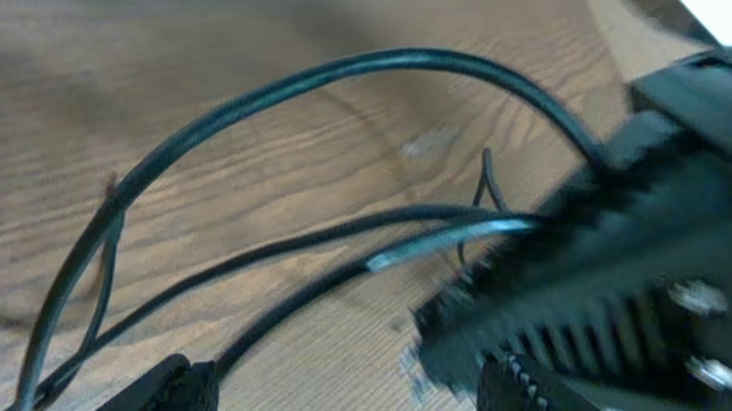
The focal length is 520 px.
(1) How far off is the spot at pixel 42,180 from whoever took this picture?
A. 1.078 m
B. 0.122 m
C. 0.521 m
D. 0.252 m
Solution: D.
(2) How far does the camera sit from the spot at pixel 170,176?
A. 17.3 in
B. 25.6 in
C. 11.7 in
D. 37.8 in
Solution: C.
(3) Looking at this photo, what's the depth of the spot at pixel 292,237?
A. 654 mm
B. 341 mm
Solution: B.
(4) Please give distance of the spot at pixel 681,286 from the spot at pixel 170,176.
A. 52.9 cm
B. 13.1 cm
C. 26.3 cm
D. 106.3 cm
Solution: C.
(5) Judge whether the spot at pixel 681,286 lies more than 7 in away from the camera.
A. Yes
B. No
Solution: B.
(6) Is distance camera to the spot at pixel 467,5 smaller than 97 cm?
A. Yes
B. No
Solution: A.
